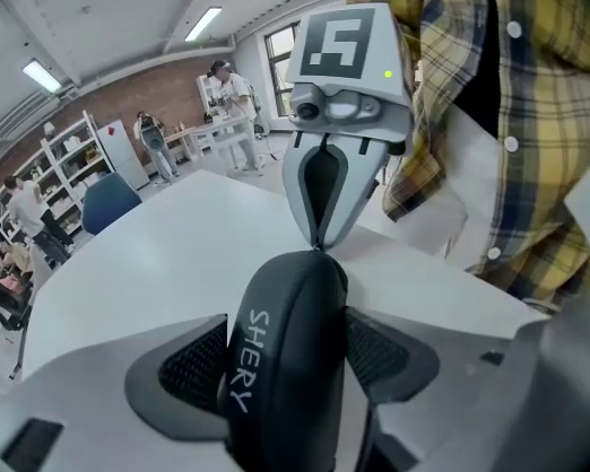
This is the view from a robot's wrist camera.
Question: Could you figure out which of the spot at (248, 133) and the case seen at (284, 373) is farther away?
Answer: the spot at (248, 133)

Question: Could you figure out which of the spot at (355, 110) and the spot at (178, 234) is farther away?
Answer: the spot at (178, 234)

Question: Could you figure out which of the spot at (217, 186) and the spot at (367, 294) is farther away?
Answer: the spot at (217, 186)

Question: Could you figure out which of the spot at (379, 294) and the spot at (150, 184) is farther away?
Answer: the spot at (150, 184)

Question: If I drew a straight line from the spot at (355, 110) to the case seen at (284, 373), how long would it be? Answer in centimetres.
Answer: about 16.6 cm

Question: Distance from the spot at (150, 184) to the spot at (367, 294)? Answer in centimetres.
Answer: about 423.9 cm

